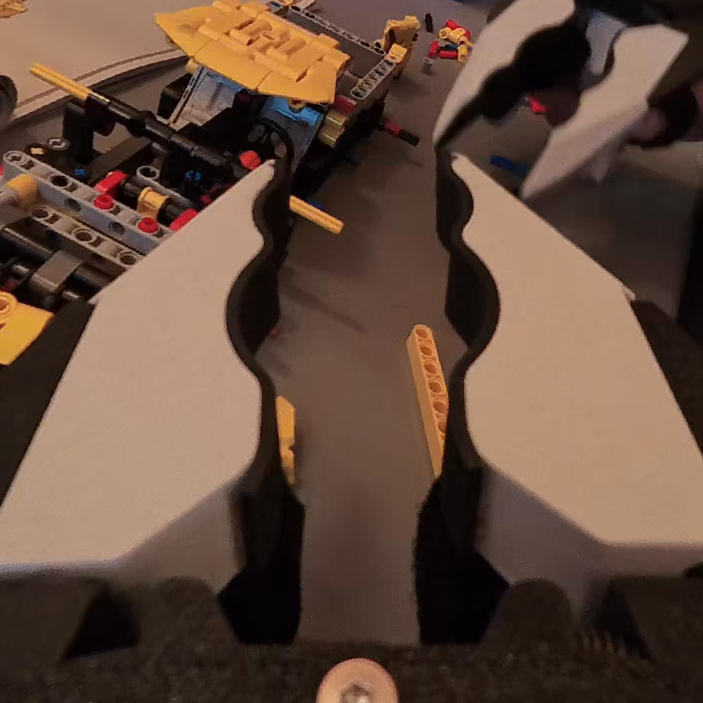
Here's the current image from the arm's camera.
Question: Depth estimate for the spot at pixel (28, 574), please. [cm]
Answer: Approximately 7 centimetres.

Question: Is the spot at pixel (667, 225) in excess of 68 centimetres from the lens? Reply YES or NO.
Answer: NO

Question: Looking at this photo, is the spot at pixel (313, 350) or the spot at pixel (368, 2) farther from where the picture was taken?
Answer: The spot at pixel (368, 2) lies farther out.

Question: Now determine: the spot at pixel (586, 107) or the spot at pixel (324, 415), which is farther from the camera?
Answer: The spot at pixel (586, 107) is the more distant one.

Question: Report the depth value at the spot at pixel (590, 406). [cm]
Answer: 8 centimetres from the camera.

